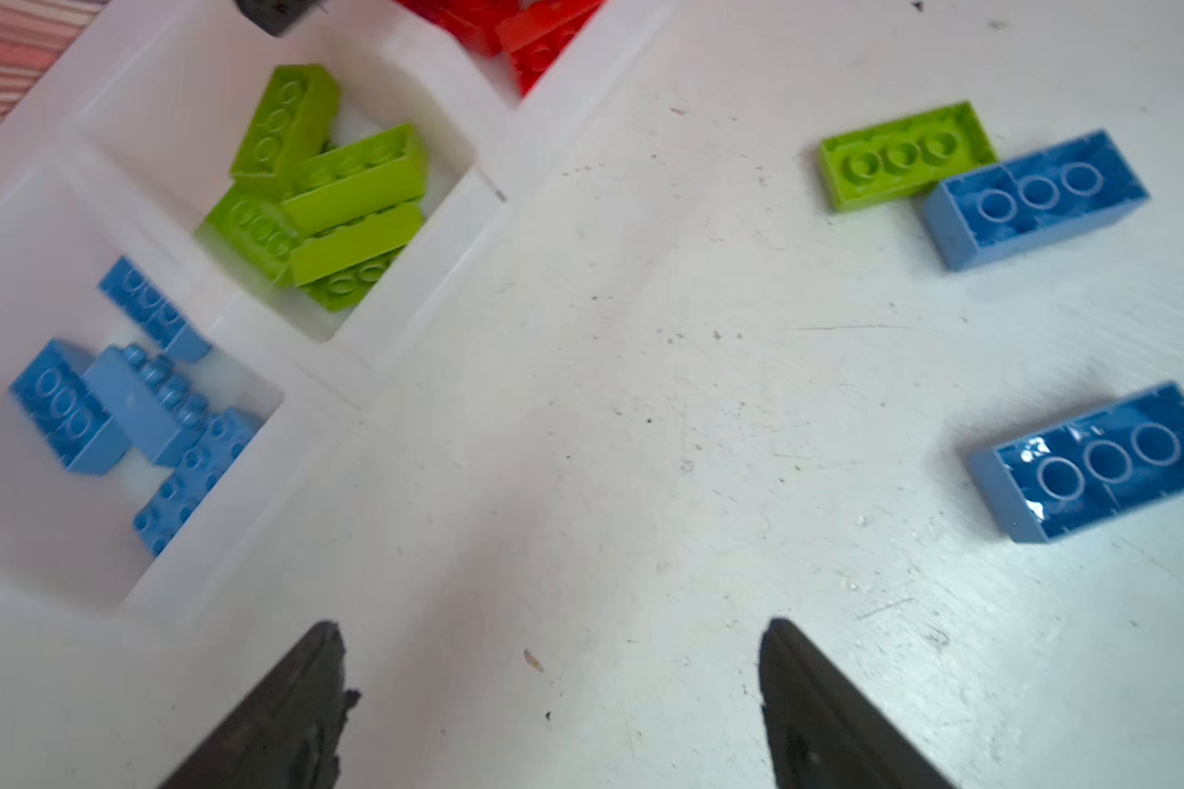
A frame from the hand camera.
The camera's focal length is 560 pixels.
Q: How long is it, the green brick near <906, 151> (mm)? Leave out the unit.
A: 70
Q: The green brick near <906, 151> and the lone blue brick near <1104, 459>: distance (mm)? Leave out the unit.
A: 132
